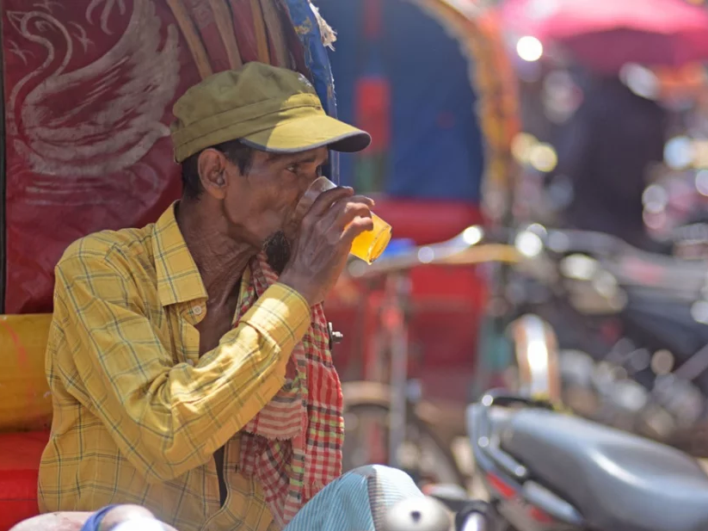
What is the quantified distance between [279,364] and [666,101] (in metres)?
22.7

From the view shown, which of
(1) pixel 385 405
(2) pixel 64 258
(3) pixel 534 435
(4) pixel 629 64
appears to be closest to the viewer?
(2) pixel 64 258

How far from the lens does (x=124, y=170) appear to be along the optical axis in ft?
17.3

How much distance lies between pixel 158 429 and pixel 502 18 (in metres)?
17.2

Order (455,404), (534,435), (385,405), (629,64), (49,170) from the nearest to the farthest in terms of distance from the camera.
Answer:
(49,170)
(534,435)
(385,405)
(455,404)
(629,64)

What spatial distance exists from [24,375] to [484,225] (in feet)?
32.1

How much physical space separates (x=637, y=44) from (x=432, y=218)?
454 cm

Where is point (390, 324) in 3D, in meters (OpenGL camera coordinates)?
(0.16, -0.27, -9.97)

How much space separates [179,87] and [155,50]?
0.10 m

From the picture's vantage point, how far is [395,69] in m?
15.1

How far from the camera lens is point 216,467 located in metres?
4.45

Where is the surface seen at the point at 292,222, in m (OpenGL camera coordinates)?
(-0.13, 0.09, -4.43)

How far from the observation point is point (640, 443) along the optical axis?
5.75 meters

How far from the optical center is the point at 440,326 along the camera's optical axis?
49.0ft

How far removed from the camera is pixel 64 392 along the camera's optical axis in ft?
14.1

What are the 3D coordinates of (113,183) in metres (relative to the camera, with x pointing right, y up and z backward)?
(-0.58, 0.20, -5.27)

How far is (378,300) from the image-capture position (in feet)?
35.3

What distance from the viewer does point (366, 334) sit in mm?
11979

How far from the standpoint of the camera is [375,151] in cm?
1490

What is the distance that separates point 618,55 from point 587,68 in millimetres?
490

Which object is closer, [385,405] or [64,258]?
[64,258]

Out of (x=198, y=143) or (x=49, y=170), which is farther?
(x=49, y=170)

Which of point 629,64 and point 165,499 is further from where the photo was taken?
point 629,64
